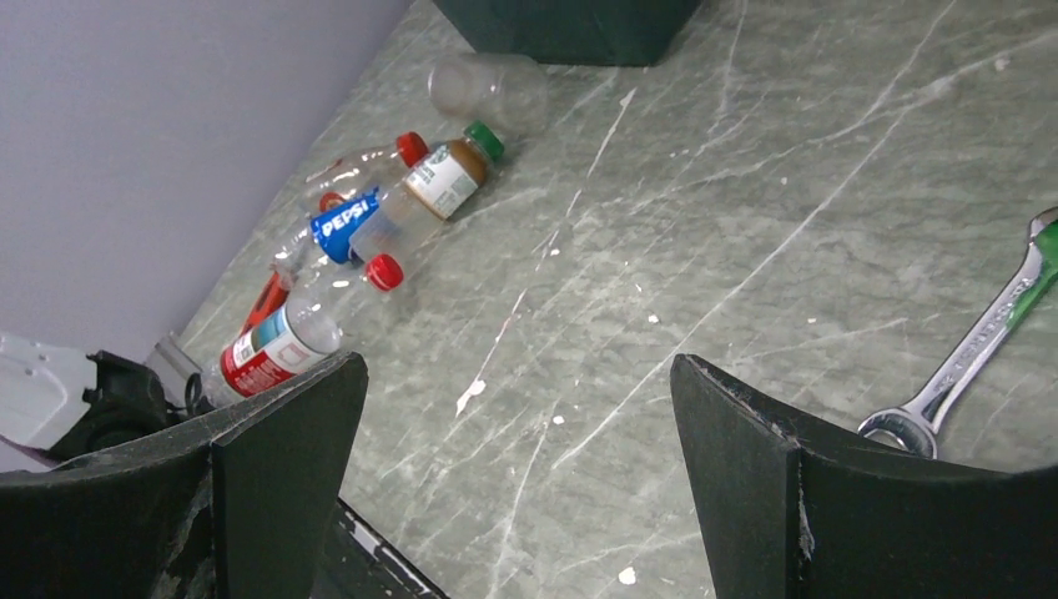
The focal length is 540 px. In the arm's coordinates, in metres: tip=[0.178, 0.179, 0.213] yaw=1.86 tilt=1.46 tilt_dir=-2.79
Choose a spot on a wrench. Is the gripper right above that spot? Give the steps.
Wrench: at (975, 356)
Where the gripper would land: (714, 505)
Gap right in the picture ≈ 0.140 m
Gap up in the picture ≈ 0.056 m
Picture right, in the arm's axes = (cos(yaw), sin(yaw)) = (cos(1.86), sin(1.86)) = (-0.285, 0.958)
Picture up, in the arm's axes = (-sin(yaw), cos(yaw)) = (-0.958, -0.285)
Move = gap right * picture right + gap up * picture up = 0.140 * (-0.285, 0.958) + 0.056 * (-0.958, -0.285) = (-0.094, 0.118) m
Target = tip + move = (0.178, 0.179) + (-0.094, 0.118) = (0.084, 0.297) m
Distance to move = sqrt((-0.094)^2 + 0.118^2) = 0.151 m
Lined up (within 0.02 m)? 0.151 >= 0.02, so no
